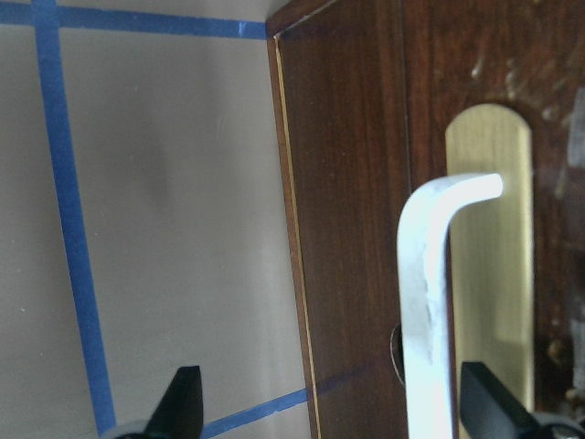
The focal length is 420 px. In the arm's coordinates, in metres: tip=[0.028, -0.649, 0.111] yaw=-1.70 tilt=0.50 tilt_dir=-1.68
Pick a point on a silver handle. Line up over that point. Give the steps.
Silver handle: pixel (425, 293)
Where the gripper would land: (227, 299)
Offset right in the image ≈ 0.007 m
Offset up in the image ≈ 0.040 m
Image right, in the arm's axes = (cos(yaw), sin(yaw)) = (cos(-1.70), sin(-1.70)) = (-0.129, -0.992)
Image up, in the arm's axes = (-sin(yaw), cos(yaw)) = (0.992, -0.129)
Move = offset right × image right + offset up × image up = 0.007 × (-0.129, -0.992) + 0.040 × (0.992, -0.129) = (0.039, -0.012) m
Goal = tip + move = (0.028, -0.649) + (0.039, -0.012) = (0.067, -0.661) m
Distance to move = √(0.039² + (-0.012)²) = 0.041 m
Already lined up (within 0.02 m)? 0.041 ≥ 0.02, so no
